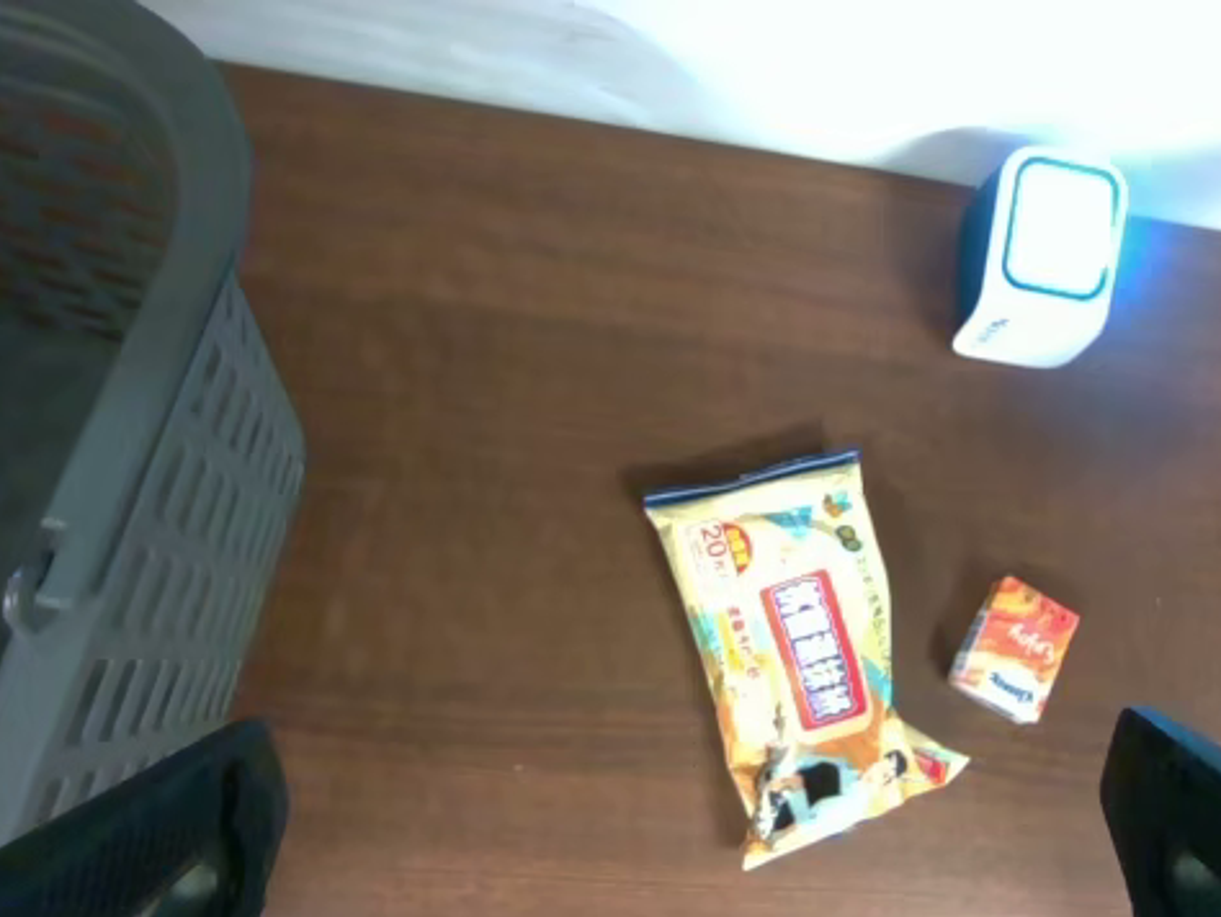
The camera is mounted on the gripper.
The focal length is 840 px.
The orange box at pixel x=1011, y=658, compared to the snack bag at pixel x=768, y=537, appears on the right side in the image.
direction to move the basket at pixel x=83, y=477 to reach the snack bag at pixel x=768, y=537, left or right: right
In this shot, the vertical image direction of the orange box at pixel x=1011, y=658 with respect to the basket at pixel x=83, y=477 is down.
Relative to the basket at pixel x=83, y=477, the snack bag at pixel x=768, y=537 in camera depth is farther.
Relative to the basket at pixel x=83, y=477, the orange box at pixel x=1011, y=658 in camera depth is farther.
